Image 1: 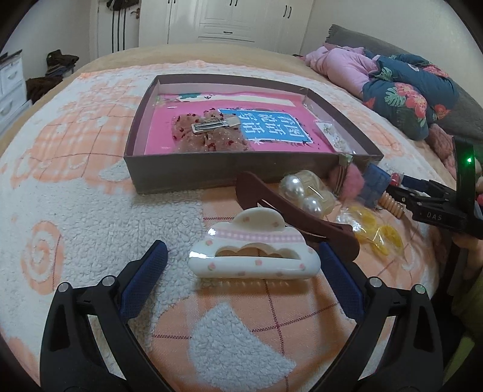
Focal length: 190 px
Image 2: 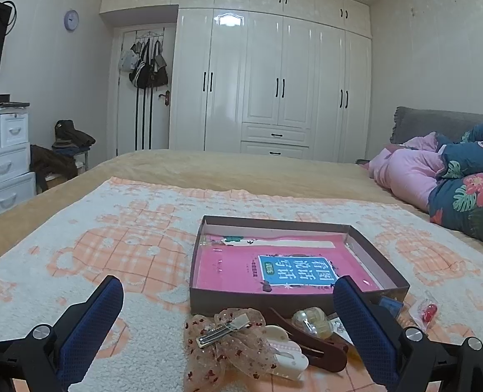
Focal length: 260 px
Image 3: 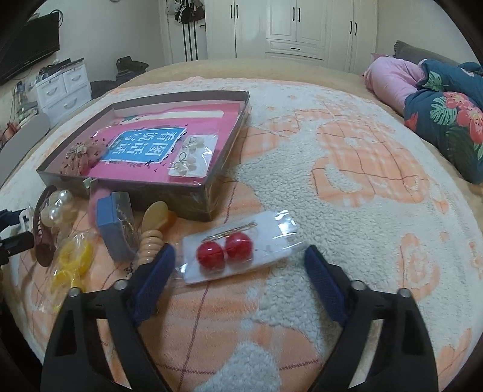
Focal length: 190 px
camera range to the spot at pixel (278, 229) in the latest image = 4.8 in.
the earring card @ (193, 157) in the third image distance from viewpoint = 7.1 in.
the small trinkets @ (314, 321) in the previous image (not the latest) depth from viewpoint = 9.1 in.
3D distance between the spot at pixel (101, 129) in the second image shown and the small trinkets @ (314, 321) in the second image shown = 135.3 in.
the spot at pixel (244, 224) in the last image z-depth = 5.0 in.
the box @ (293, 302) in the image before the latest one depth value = 10.6 in.
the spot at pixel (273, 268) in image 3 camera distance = 4.3 in.
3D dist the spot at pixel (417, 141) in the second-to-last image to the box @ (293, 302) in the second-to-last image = 70.6 in.
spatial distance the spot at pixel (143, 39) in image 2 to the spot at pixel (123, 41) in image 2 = 11.7 in.
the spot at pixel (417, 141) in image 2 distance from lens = 58.8 in.
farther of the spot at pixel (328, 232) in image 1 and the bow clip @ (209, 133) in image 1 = The bow clip @ (209, 133) in image 1.
